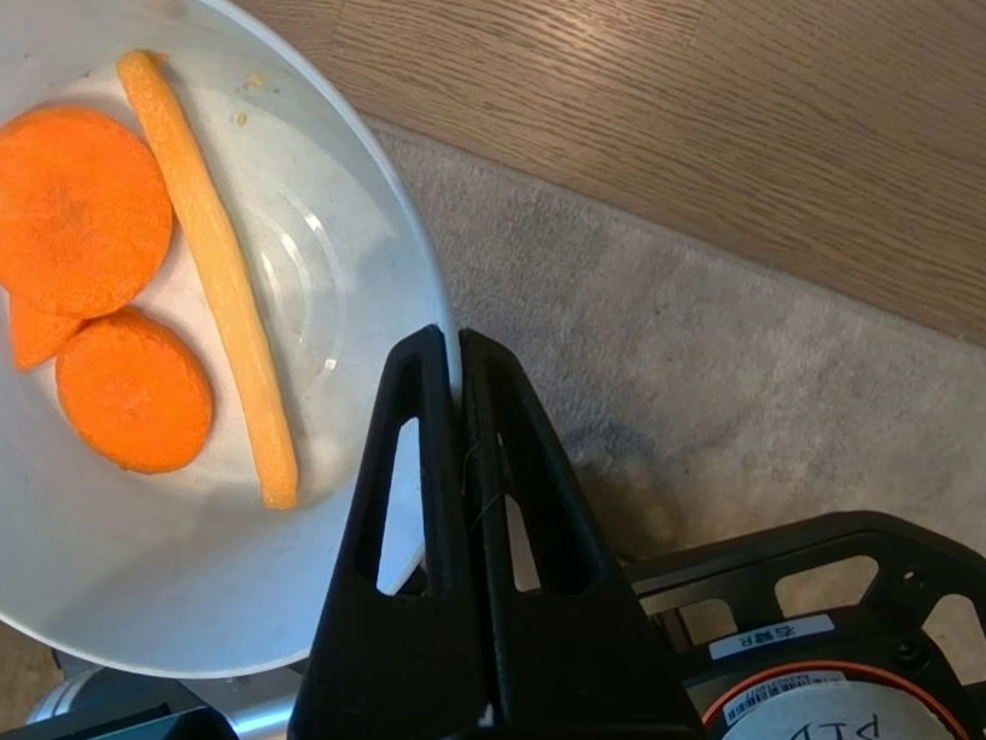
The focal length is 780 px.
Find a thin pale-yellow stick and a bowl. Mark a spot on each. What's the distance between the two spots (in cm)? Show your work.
Thin pale-yellow stick: at (169, 134), depth ≈ 14.0 cm
Bowl: at (141, 569), depth ≈ 16.0 cm
Difference in the image plane ≈ 8.4 cm
Depth difference = 16.0 - 14.0 = 2.0 cm
Distance = sqrt(difference in the image plane^2 + depth difference^2) = sqrt(8.4^2 + 2.0^2) = 8.6 cm
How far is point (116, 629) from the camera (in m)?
0.149
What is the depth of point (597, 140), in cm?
72.1
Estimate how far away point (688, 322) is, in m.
0.759
